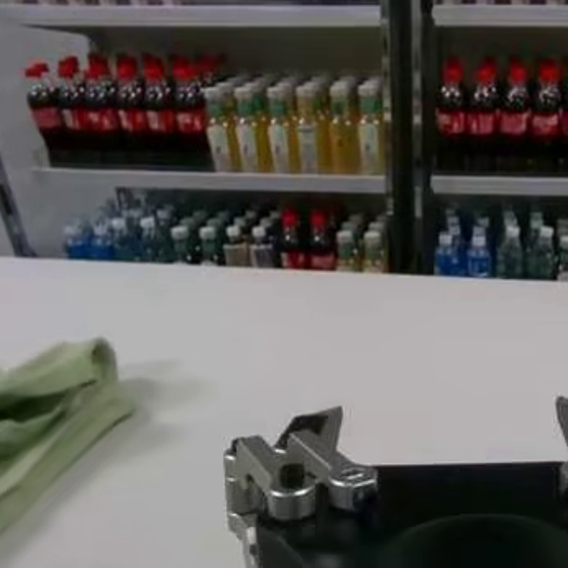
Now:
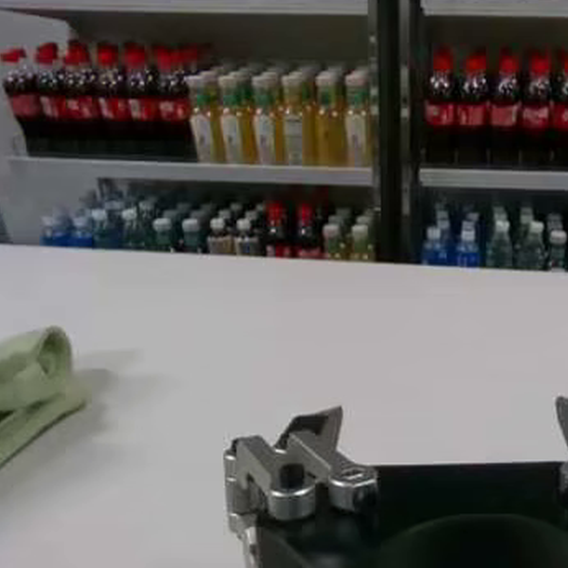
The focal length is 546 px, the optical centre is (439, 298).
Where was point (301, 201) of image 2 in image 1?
[314, 208]
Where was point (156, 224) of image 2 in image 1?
[174, 231]
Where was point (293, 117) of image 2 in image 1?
[306, 126]
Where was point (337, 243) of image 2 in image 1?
[350, 249]
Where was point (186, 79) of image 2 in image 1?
[202, 91]
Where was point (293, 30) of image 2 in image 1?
[305, 41]
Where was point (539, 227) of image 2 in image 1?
[549, 232]
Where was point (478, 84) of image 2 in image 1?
[488, 93]
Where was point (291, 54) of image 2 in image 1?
[304, 66]
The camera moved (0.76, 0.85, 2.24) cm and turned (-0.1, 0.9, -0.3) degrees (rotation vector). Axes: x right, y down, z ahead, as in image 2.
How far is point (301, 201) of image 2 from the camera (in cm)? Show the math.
Same point in image 1: (314, 208)
Lens distortion: small
Without the rotation = (314, 208) rotated by (0.1, -0.9, 0.3) degrees = (305, 206)
Disparity in y = 206 − 201 = 5 px, too small to triangulate
Depth by eye ≈ 147.6 cm
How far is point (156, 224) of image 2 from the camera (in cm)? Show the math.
Same point in image 1: (174, 231)
Lens distortion: small
Without the rotation = (174, 231) rotated by (0.1, -0.9, 0.3) degrees = (164, 228)
Disparity in x = 164 − 156 = 8 px, too small to triangulate
Depth by eye ≈ 135.0 cm
